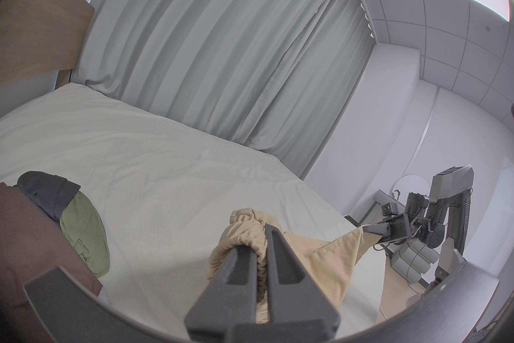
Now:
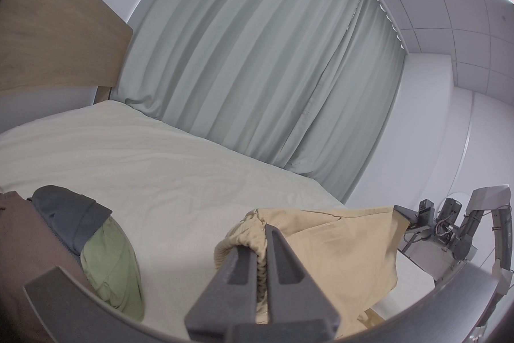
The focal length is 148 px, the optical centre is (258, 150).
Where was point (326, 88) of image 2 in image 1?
[287, 68]
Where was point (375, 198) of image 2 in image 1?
[332, 174]
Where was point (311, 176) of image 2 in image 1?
[271, 152]
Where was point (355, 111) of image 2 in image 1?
[316, 92]
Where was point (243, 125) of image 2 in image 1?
[203, 102]
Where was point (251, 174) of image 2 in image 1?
[208, 150]
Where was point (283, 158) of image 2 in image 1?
[242, 135]
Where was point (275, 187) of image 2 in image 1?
[231, 162]
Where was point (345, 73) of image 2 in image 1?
[308, 55]
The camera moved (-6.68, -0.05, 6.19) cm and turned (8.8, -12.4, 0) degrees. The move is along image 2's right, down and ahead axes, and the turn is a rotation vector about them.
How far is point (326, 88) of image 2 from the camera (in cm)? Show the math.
In image 1: (287, 68)
Lens distortion: too large to triangulate
Estimated depth ≈ 118.8 cm
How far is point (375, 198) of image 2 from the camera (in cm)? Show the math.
In image 1: (332, 174)
Lens distortion: too large to triangulate
Estimated depth ≈ 160.8 cm
